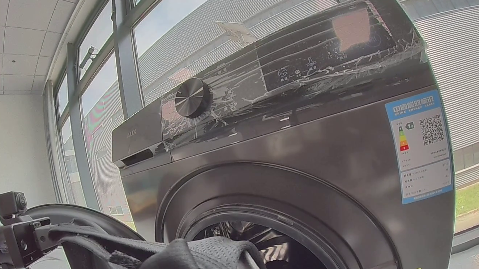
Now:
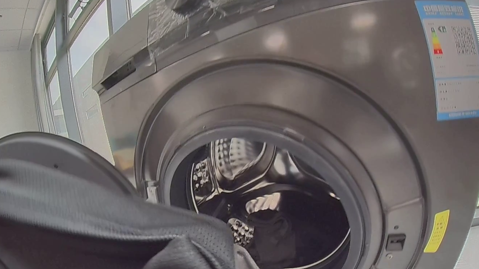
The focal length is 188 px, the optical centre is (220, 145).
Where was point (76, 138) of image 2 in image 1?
[87, 184]
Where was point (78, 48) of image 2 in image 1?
[89, 93]
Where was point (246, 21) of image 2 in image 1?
[243, 132]
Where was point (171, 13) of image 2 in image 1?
[181, 117]
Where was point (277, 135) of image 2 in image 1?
[272, 220]
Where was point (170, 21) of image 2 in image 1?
[181, 122]
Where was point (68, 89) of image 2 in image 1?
[79, 132]
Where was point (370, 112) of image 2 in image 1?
[344, 202]
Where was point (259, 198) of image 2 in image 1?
[269, 248]
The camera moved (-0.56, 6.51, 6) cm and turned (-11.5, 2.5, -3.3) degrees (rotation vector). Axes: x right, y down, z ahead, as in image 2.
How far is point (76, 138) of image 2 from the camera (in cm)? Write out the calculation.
Same point in image 1: (87, 184)
Lens distortion: too large to triangulate
Estimated depth ≈ 208.1 cm
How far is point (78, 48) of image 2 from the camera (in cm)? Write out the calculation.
Same point in image 1: (89, 93)
Lens distortion: too large to triangulate
Estimated depth ≈ 177.0 cm
